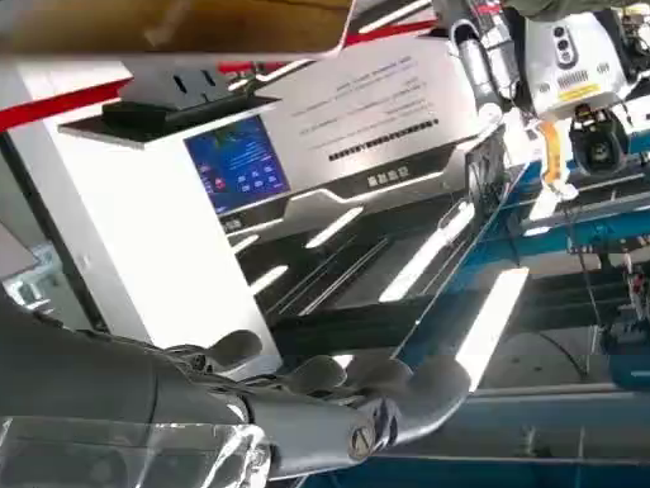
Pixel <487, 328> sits 124.4 inches from the camera.
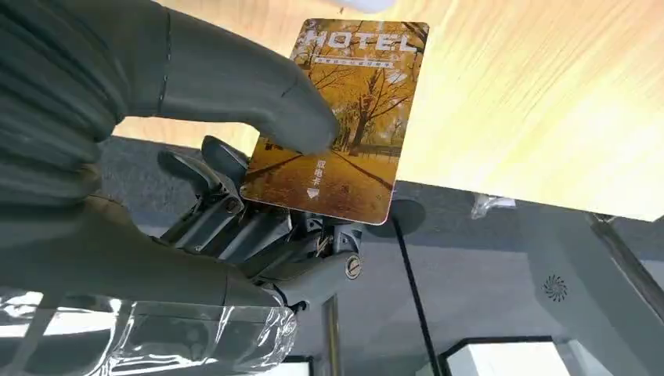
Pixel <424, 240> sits 73.1 inches from the camera.
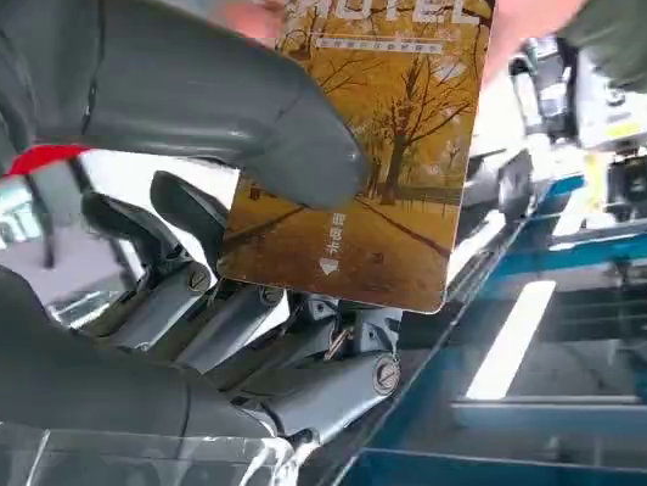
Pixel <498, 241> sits 189.1 inches from the camera.
